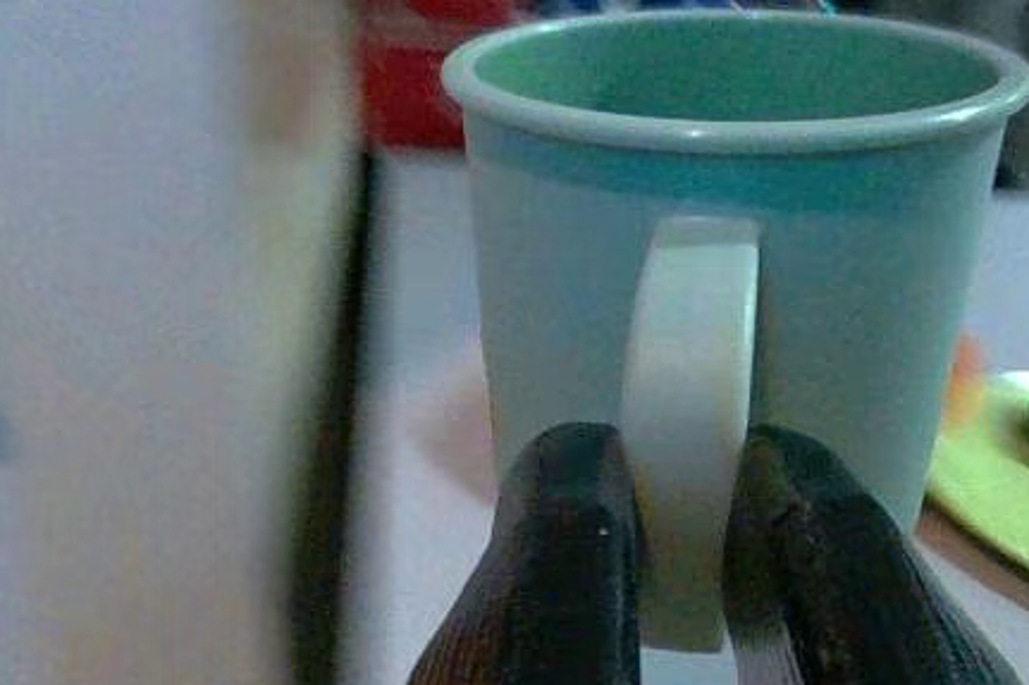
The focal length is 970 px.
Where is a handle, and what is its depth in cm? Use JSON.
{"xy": [684, 411], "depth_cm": 9.1}
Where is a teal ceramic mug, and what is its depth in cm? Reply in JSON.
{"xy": [731, 204], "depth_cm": 11.0}
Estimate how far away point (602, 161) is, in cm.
11.3
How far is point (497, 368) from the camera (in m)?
0.146
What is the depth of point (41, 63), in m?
0.295
